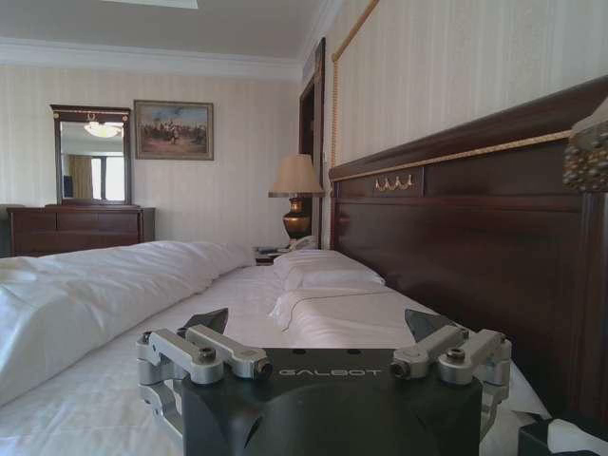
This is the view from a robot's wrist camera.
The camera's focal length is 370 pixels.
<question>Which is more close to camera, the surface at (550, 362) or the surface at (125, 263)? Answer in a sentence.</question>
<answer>Of the surface at (550, 362) and the surface at (125, 263), the lower depth value goes to the surface at (550, 362).</answer>
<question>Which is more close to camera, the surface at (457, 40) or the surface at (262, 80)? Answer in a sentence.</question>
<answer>Of the surface at (457, 40) and the surface at (262, 80), the lower depth value goes to the surface at (457, 40).</answer>
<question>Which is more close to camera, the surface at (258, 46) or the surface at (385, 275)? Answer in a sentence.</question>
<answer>Of the surface at (258, 46) and the surface at (385, 275), the lower depth value goes to the surface at (385, 275).</answer>
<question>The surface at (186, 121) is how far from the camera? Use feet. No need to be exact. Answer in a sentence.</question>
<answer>From the lens, the surface at (186, 121) is about 13ft away.</answer>
